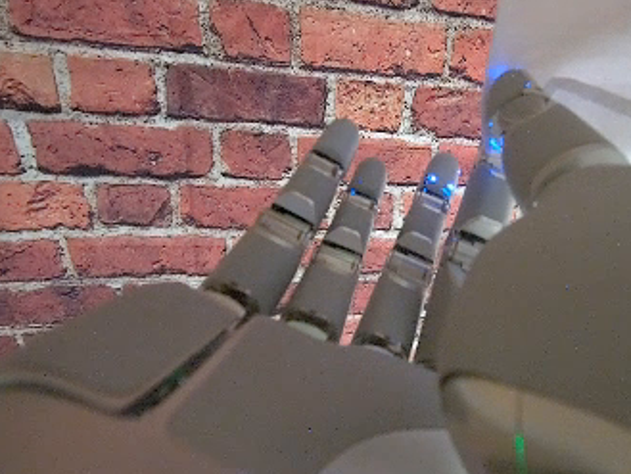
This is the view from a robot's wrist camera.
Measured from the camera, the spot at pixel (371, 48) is 52.1 cm away.
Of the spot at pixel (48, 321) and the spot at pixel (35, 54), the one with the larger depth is the spot at pixel (48, 321).
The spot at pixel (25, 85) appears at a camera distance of 54.6 cm.
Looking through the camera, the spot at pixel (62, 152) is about 57.6 cm away.
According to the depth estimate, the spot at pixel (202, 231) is 62.2 cm from the camera.
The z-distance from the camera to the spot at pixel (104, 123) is 56.2 cm.
